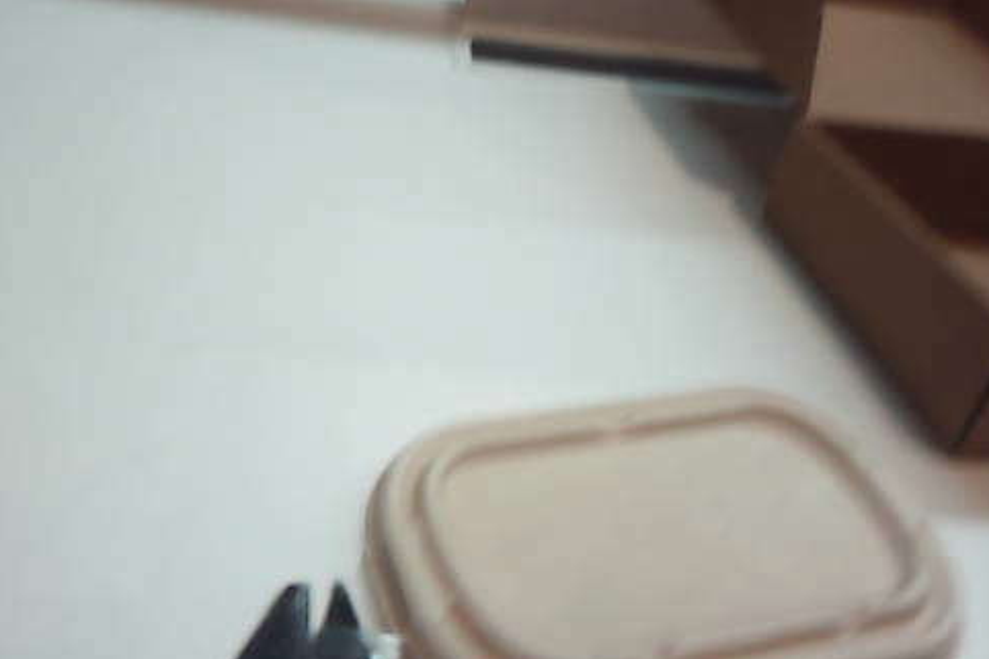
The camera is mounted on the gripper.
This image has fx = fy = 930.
Counting only the direction the gripper points, the lid at (674, 563) is ahead of the jaw tips by 14.1 cm.
